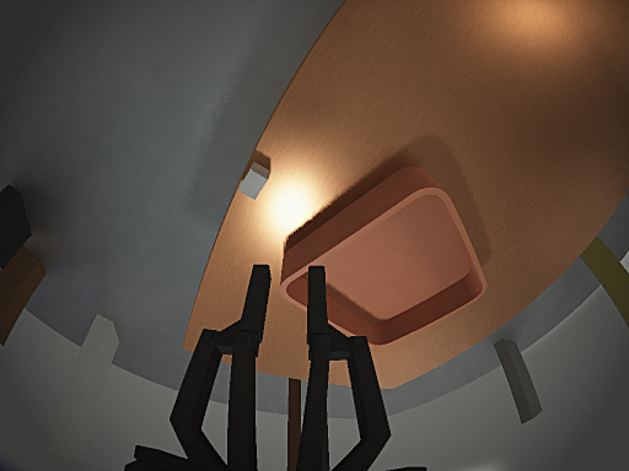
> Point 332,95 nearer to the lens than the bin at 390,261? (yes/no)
yes
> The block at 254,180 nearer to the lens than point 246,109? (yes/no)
yes
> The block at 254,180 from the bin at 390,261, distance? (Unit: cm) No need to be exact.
Around 22 cm.
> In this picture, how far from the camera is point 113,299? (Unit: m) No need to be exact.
I'd estimate 1.51 m.
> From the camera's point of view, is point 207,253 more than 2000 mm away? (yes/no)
no
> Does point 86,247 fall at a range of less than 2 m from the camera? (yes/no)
yes
